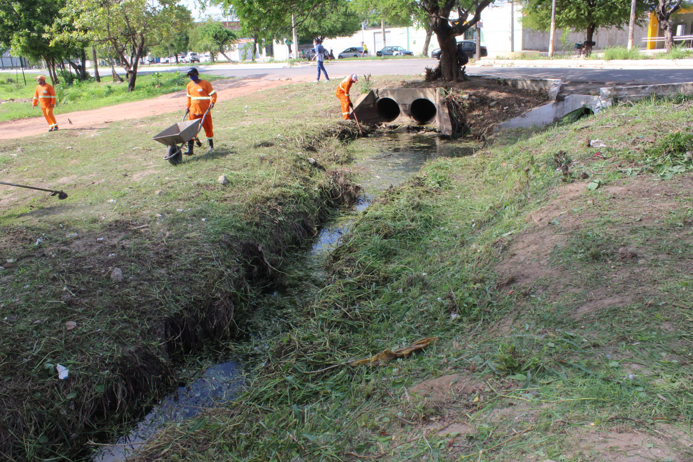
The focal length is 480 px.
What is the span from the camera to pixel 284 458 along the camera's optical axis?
2734 mm

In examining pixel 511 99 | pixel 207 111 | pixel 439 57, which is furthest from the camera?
pixel 439 57

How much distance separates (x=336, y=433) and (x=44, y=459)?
2021 millimetres

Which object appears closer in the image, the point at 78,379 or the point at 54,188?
the point at 78,379

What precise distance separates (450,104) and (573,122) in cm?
377

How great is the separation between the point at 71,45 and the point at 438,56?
57.2 ft

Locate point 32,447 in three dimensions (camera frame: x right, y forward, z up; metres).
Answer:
(-2.07, 3.13, -1.43)

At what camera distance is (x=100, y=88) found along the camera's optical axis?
2383 centimetres

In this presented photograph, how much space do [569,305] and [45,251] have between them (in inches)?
196

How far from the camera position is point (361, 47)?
4519 cm

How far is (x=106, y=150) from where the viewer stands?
9.62 m

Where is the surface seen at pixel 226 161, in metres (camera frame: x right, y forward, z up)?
(-2.04, 8.06, 1.18)

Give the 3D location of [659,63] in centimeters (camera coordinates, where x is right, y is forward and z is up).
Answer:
(1040, 1580, 556)

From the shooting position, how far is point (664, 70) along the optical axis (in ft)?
45.8

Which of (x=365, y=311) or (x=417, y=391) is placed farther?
(x=365, y=311)

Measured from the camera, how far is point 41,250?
4.93m

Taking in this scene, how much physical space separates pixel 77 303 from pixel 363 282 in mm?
2683

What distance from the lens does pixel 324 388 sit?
349cm

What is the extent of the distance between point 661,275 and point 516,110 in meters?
8.18

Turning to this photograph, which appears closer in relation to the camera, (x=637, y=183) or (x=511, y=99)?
(x=637, y=183)

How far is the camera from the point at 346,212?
24.7ft

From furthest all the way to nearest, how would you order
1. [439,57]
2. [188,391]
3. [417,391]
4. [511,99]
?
[439,57] → [511,99] → [188,391] → [417,391]

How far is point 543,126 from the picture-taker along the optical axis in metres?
10.2
